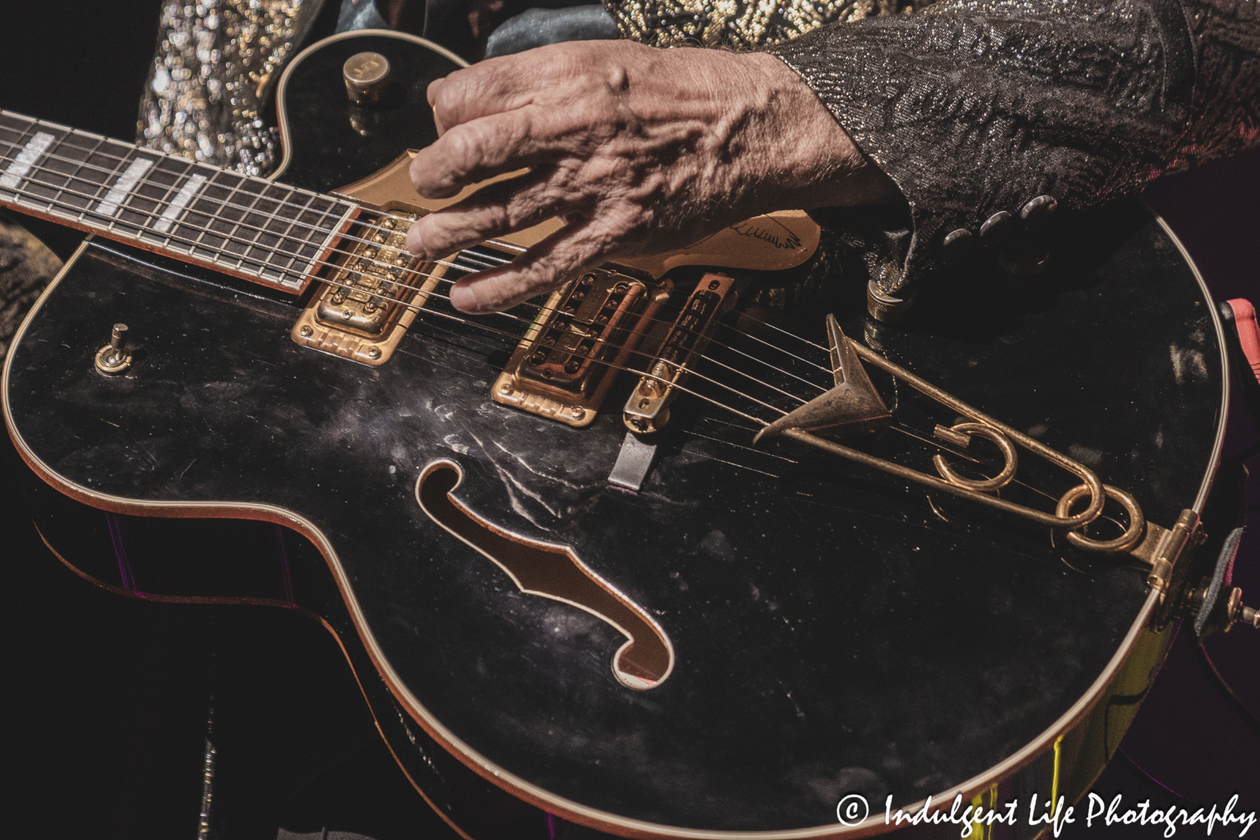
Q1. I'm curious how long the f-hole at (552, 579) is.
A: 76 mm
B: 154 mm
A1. B

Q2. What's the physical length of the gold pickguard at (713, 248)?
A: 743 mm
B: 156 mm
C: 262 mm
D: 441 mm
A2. C

